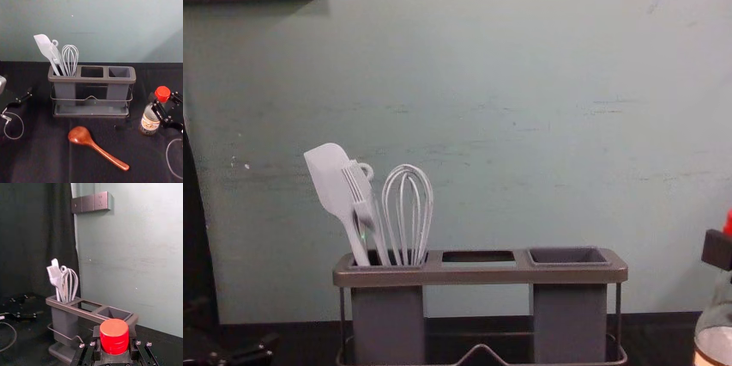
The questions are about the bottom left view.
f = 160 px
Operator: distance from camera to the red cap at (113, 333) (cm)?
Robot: Around 12.1 centimeters
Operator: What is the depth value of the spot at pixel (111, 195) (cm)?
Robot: Around 82.9 centimeters
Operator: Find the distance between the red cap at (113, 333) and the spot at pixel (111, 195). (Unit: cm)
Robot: Around 85.5 centimeters
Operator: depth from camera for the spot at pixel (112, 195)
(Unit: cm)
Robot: Around 82.6 centimeters
